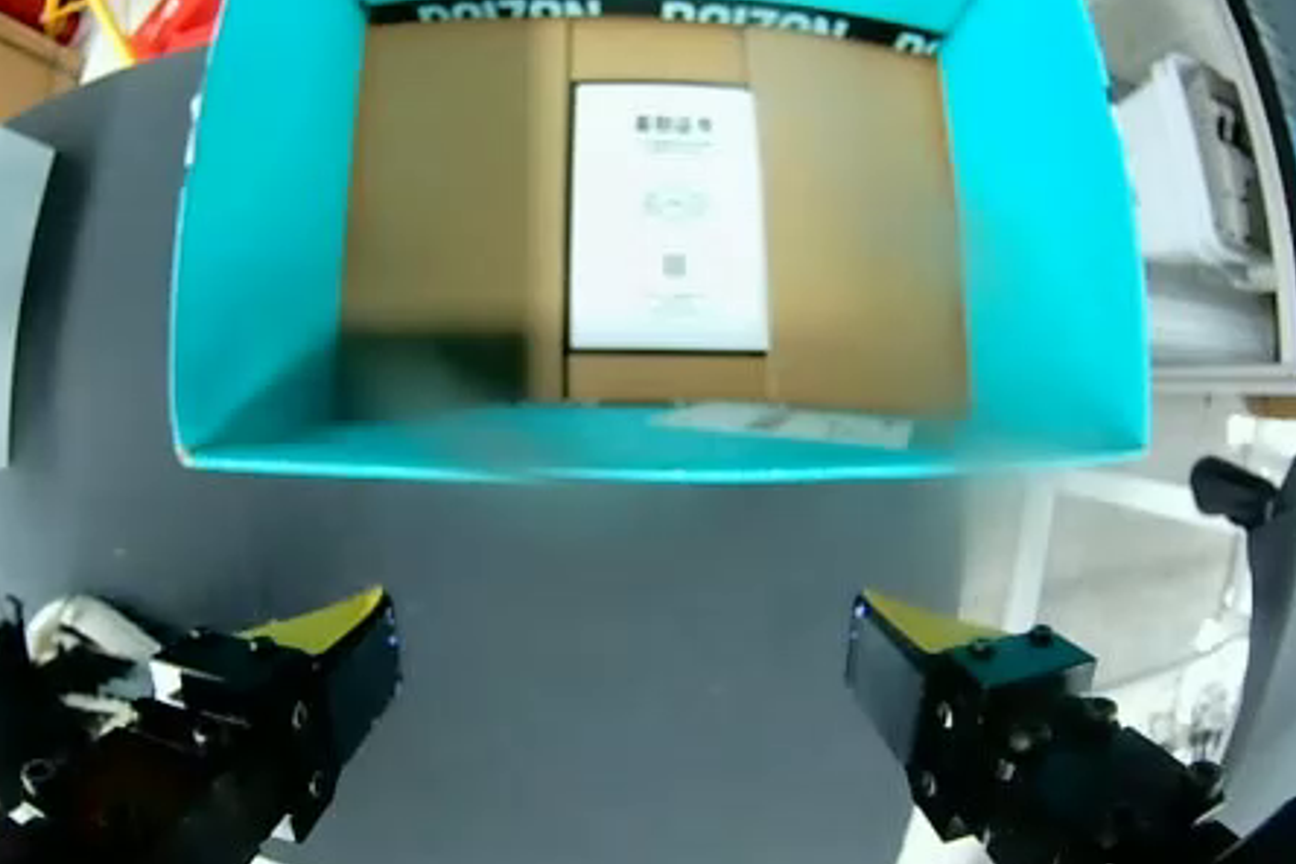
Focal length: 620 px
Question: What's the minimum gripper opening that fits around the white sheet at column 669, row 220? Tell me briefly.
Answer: The white sheet at column 669, row 220 measures 0.112 m across.

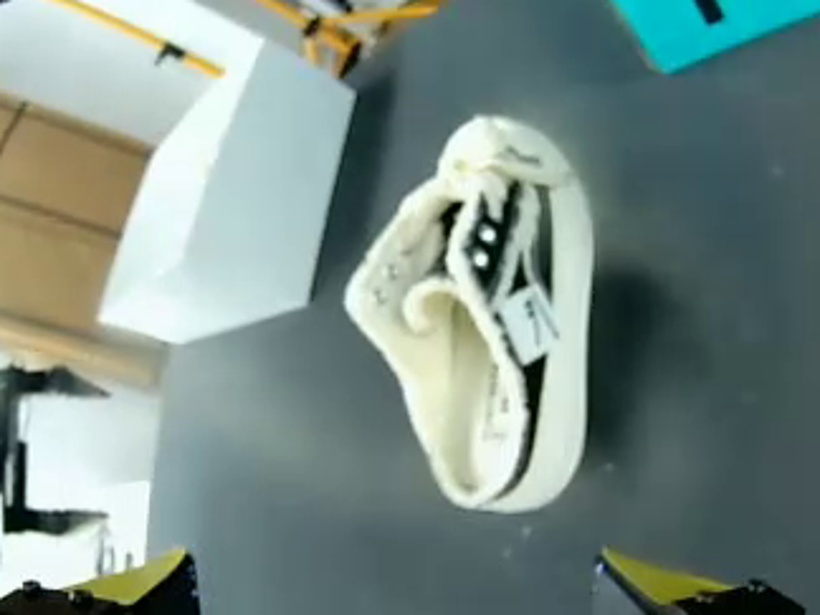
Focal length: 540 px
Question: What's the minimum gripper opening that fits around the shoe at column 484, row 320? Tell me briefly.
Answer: The shoe at column 484, row 320 measures 0.134 m across.

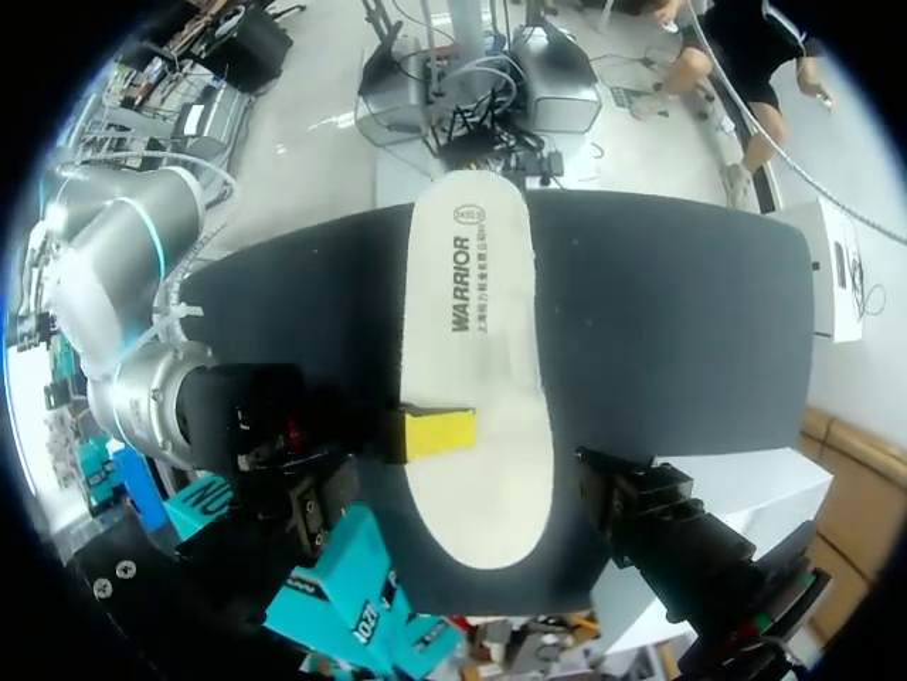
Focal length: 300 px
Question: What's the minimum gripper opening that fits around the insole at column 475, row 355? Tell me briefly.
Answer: The insole at column 475, row 355 measures 0.071 m across.

